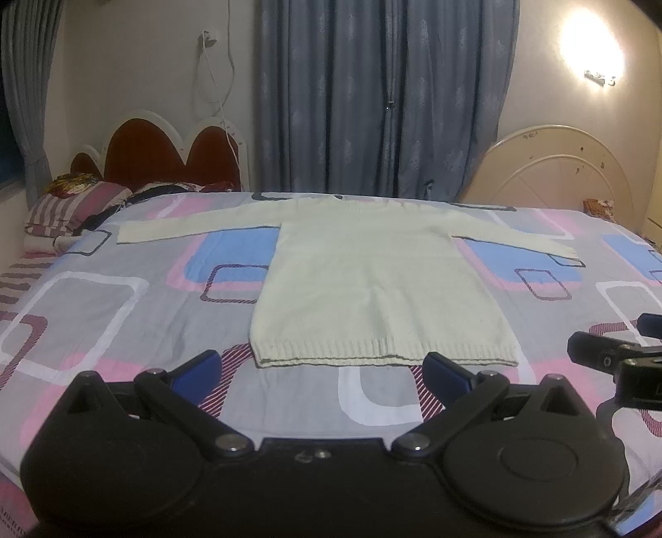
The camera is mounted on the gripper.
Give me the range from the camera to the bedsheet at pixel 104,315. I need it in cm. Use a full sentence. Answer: From the lens, the bedsheet at pixel 104,315 is about 40.6 cm away.
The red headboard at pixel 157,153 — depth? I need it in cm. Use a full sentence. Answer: The camera is separated from the red headboard at pixel 157,153 by 152.8 cm.
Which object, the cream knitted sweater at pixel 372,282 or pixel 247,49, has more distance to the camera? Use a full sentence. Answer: Between pixel 247,49 and the cream knitted sweater at pixel 372,282, the one that lies farther from the camera is pixel 247,49.
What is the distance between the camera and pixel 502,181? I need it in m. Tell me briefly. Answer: The distance from the camera to pixel 502,181 is 1.543 m.
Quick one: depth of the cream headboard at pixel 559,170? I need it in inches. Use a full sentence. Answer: The cream headboard at pixel 559,170 is at a depth of 56.7 in.
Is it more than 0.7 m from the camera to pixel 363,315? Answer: Nope.
